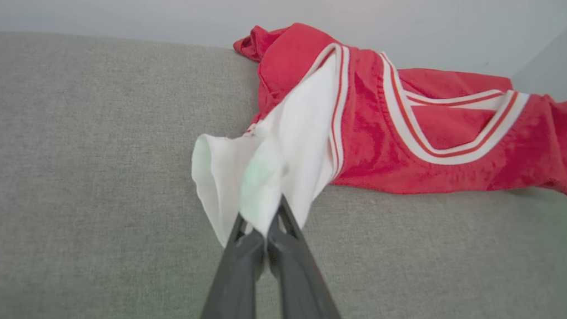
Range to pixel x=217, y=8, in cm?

37.1

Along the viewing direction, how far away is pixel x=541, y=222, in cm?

25.4

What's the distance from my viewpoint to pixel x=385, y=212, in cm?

21.9

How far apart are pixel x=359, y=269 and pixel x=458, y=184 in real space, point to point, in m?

0.129

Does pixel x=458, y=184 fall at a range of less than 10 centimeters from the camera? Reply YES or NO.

NO

